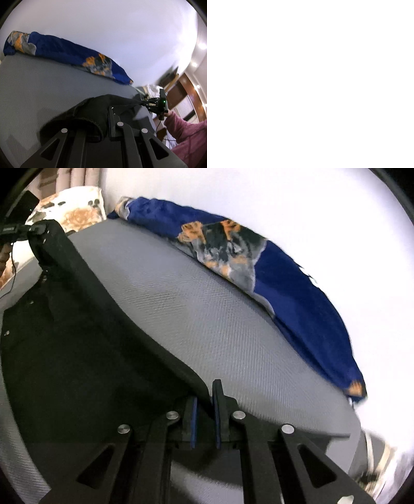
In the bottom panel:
**Question:** Tell me which of point <271, 231> and point <76, 382> sits nearer to the lens.
**Answer:** point <76, 382>

**Question:** Tell me which of point <127, 227> and the grey textured bed seen at <207, 328> sits nearer to the lens.
**Answer:** the grey textured bed seen at <207, 328>

**Question:** Tell me which of point <226, 254> and point <218, 341> sits nearer to the lens.
**Answer:** point <218, 341>

